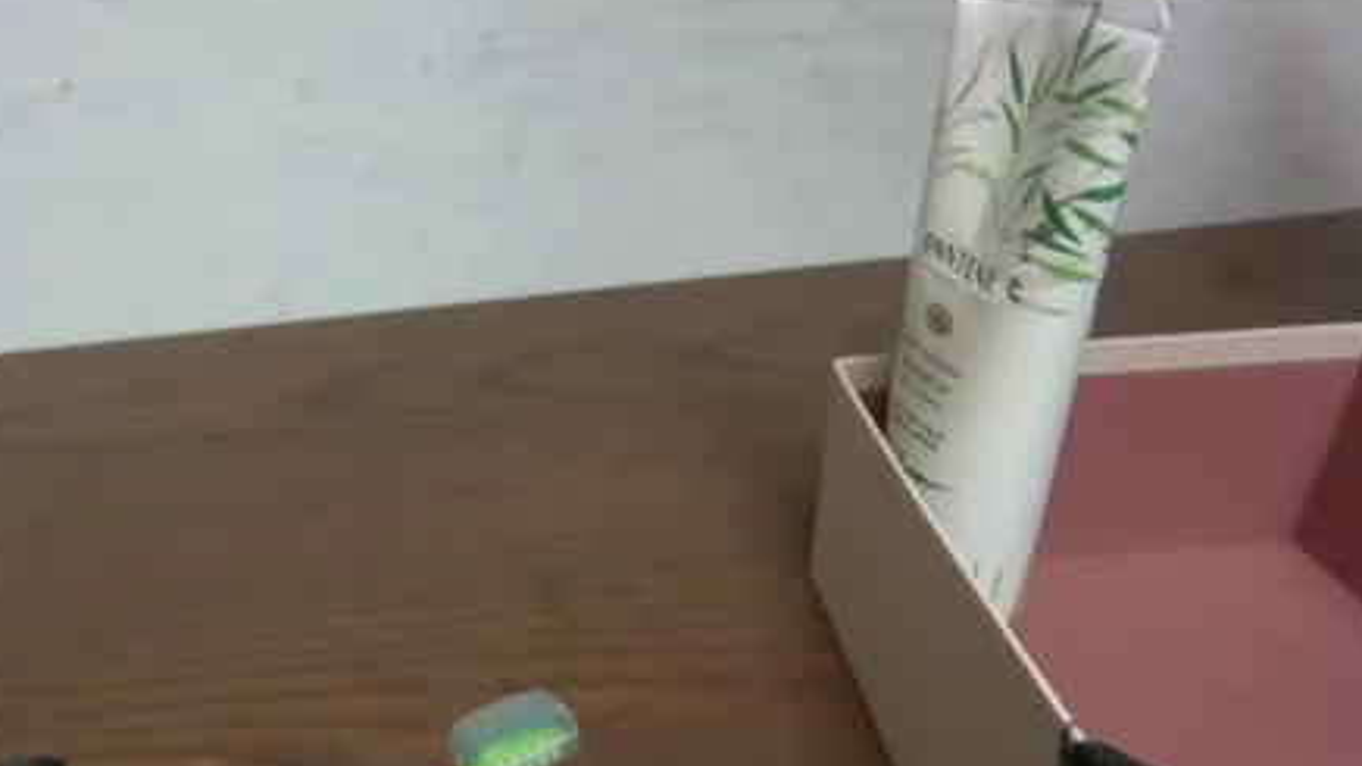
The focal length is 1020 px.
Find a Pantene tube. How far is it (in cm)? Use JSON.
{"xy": [1051, 35], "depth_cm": 24.4}
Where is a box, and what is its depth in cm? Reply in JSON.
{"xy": [1266, 629], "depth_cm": 35.0}
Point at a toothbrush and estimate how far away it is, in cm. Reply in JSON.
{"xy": [516, 736], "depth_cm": 31.7}
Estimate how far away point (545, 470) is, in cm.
46.3
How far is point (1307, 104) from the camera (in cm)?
64.1
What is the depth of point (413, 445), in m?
0.49
